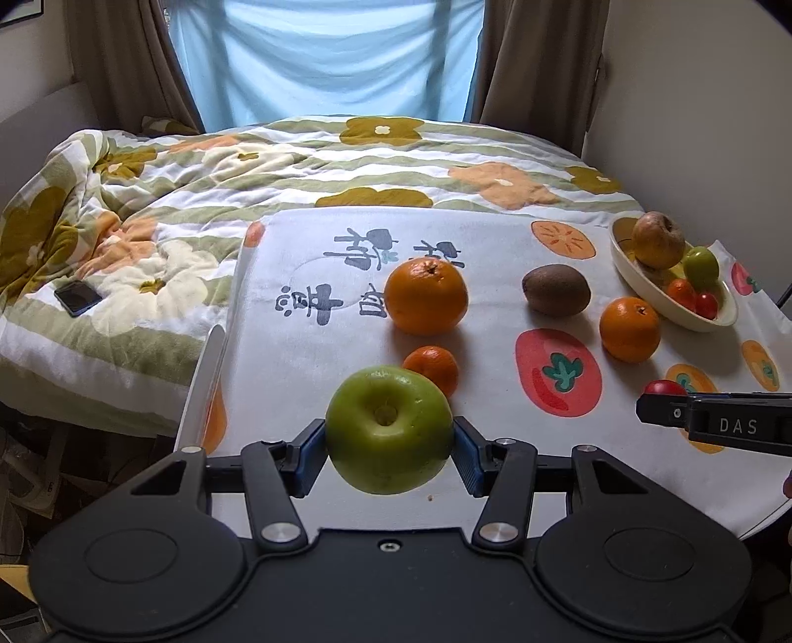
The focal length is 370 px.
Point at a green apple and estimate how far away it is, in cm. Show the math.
Position in the image: (389, 429)
Opposite edges: (385, 366), (393, 494)
Size in the image = √((393 - 385)² + (494 - 366)²) = 128 px
Actual size ≈ 4.7 cm
Distance = focal length · actual size / size in the image = 370 · 4.7 / 128 = 13.6 cm
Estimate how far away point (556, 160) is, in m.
1.077
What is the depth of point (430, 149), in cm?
100.8
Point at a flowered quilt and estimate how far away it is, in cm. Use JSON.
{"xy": [197, 188], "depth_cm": 82.1}
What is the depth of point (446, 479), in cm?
20.7
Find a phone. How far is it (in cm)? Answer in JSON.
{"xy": [78, 298], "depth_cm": 54.1}
